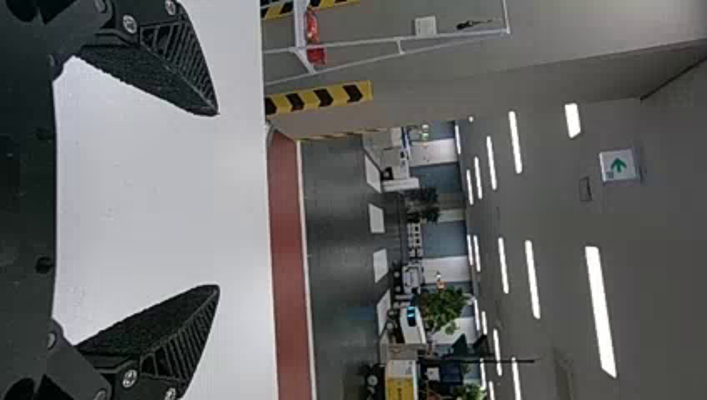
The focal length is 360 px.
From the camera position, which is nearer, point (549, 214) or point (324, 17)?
point (324, 17)

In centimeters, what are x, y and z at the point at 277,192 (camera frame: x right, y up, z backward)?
(-60.6, 4.4, -270.4)

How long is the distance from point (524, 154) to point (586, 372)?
324.1cm

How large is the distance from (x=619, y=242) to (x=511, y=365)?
20.224 ft

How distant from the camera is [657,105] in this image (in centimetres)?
248.6

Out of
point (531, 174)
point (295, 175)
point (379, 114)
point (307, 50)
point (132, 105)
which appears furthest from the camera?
point (531, 174)

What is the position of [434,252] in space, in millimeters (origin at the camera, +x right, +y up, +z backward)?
(2230, -1599, -10703)

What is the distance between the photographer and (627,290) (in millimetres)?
3102

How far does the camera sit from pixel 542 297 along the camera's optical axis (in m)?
5.63

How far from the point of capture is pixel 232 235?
49.3 cm

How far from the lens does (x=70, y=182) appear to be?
28.4cm

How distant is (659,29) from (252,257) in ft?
8.03

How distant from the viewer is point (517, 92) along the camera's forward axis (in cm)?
240.4

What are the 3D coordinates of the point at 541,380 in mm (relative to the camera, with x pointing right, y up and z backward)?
(3055, -3062, -6017)

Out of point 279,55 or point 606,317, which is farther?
point 606,317

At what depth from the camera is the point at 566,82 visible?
229.1cm

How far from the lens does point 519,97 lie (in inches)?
98.33

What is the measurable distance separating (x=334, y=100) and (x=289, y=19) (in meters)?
0.64

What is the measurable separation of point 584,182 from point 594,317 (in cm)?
146.2

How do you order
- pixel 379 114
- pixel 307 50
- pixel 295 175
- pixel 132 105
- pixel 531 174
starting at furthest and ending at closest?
1. pixel 531 174
2. pixel 295 175
3. pixel 379 114
4. pixel 307 50
5. pixel 132 105

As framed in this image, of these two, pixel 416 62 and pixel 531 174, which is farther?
pixel 531 174

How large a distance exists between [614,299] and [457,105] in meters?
2.47

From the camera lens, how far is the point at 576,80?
2262 mm
